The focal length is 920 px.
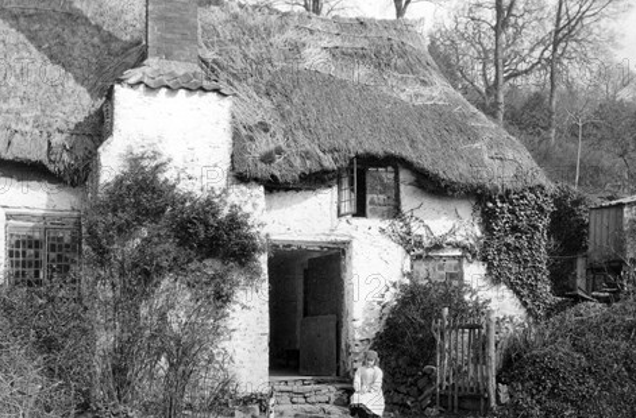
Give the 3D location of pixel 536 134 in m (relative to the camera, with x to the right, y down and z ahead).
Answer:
(7.56, -2.59, 31.58)

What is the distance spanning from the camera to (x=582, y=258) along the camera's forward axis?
20367 millimetres

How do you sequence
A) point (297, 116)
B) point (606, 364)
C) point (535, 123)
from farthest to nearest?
1. point (535, 123)
2. point (297, 116)
3. point (606, 364)

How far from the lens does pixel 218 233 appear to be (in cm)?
1338

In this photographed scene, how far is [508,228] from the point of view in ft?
53.5

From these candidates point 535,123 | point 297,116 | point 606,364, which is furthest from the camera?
point 535,123

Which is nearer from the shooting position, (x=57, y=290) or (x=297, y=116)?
(x=57, y=290)

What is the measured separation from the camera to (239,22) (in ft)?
57.3

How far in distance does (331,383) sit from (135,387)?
3.82 metres

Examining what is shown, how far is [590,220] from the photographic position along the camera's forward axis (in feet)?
65.4

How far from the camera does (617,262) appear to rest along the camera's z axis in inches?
741

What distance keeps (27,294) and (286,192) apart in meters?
4.47

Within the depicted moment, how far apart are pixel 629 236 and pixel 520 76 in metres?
12.7

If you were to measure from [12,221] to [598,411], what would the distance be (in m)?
9.02

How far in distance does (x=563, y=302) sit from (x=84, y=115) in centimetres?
903

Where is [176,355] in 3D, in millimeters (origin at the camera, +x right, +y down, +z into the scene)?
(-1887, 1951, 12228)

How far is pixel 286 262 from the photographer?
19306 mm

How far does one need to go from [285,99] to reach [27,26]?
478 cm

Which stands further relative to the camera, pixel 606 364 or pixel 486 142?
pixel 486 142

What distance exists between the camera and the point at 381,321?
50.3 feet

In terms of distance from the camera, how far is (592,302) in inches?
578

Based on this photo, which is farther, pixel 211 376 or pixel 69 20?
pixel 69 20

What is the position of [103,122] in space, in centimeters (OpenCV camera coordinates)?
(-338, -137, 1452)
